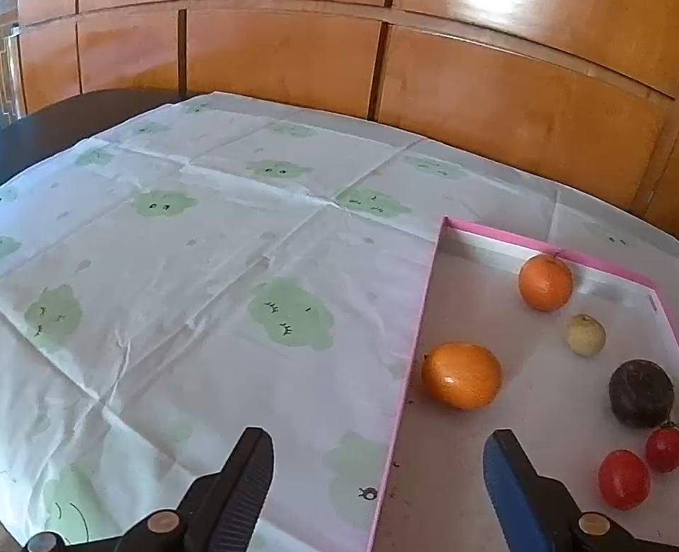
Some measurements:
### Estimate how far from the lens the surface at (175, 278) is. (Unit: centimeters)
Looks like 28.8cm.

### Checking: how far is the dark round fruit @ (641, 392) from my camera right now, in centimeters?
That's 19.9cm.

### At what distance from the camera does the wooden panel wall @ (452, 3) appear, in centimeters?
The camera is 46.0cm from the wooden panel wall @ (452, 3).

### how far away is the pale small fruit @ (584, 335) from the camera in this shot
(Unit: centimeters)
Around 24.2cm.

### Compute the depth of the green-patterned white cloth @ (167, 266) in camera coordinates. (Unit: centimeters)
Estimated at 29.7cm.

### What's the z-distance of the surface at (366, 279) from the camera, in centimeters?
Its depth is about 30.0cm.

